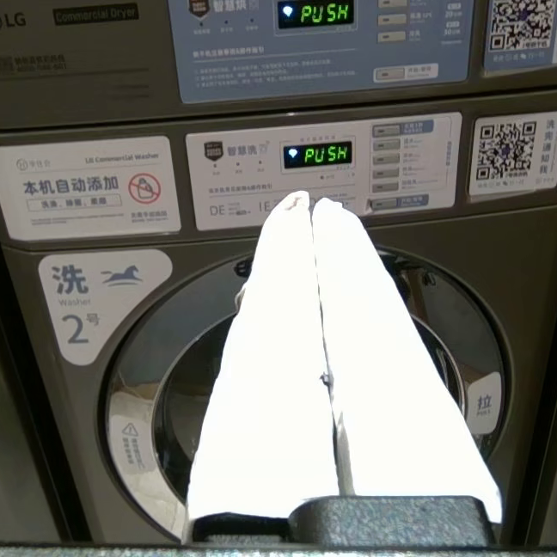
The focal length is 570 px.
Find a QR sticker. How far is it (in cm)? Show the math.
Position in the image: (520, 141)
Endpoints: (515, 115), (521, 190)
Size in the image = √((521 - 515)² + (190 - 115)²) = 75 px
Real size ≈ 8.4 cm
Distance from the camera = focal length · real size / size in the image = 570 · 8.4 / 75 = 63.8 cm
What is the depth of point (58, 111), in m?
0.547
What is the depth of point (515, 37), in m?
0.548
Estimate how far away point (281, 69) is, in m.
0.536
